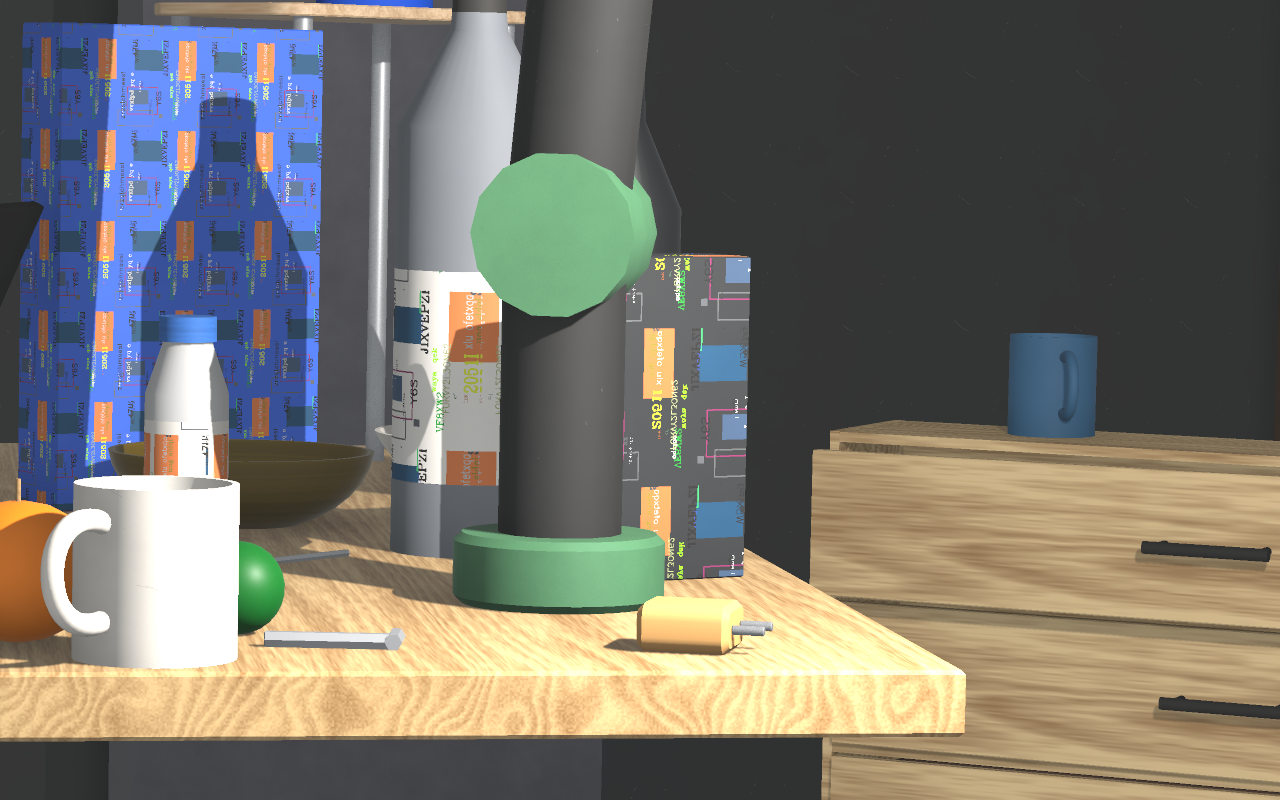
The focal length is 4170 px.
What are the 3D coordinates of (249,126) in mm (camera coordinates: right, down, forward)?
(-236, -165, 2514)

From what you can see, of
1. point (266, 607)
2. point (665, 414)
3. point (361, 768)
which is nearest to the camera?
point (266, 607)

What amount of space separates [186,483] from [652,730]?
0.237 meters

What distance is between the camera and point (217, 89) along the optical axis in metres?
2.500

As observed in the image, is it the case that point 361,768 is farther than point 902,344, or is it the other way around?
point 902,344

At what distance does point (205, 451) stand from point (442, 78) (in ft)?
0.835

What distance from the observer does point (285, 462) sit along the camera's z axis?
2343 mm

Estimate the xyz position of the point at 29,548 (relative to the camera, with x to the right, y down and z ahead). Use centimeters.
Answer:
(-27.0, 6.6, 184.6)

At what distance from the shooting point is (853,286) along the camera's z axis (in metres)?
5.813

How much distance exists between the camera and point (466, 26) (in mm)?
2262

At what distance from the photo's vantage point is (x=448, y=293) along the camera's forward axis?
2.244 meters

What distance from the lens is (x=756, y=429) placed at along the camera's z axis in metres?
5.779

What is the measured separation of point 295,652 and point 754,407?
12.890ft

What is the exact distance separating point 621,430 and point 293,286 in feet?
1.746

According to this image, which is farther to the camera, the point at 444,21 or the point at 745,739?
the point at 745,739

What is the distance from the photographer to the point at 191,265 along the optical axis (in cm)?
249.8

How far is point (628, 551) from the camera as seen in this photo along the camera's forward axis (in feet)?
6.645
